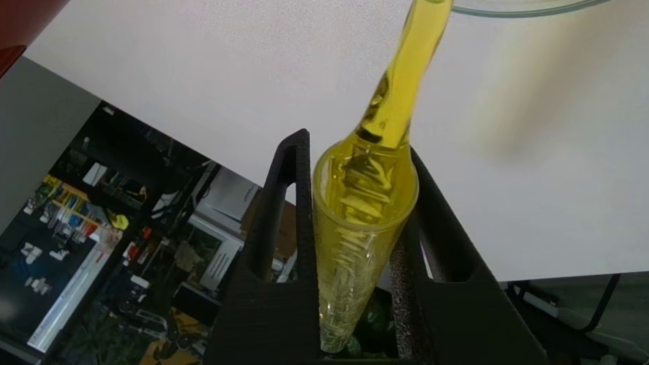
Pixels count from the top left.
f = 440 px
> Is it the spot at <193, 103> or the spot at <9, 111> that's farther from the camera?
the spot at <9, 111>
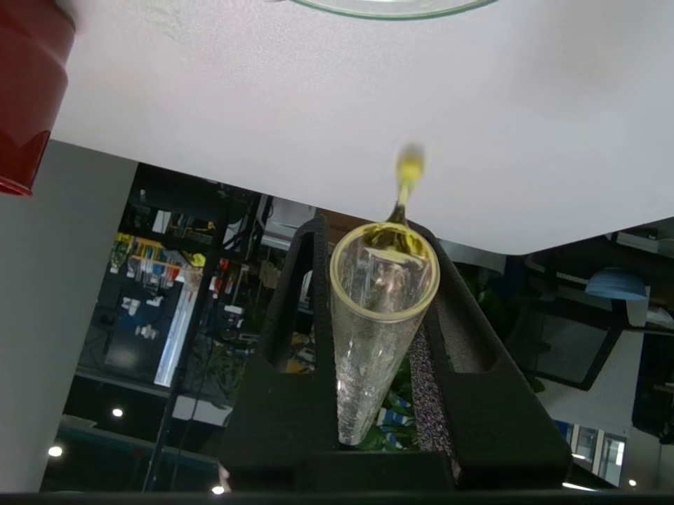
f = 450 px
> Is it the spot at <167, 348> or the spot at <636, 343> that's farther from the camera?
the spot at <167, 348>
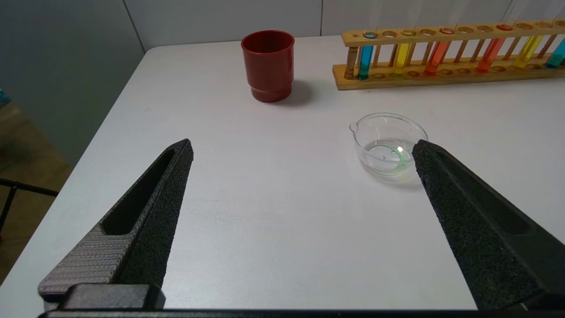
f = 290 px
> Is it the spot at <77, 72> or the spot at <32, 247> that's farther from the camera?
the spot at <77, 72>
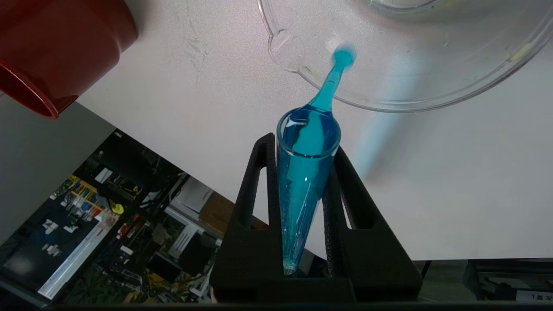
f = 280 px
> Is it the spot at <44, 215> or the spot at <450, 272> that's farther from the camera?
the spot at <44, 215>
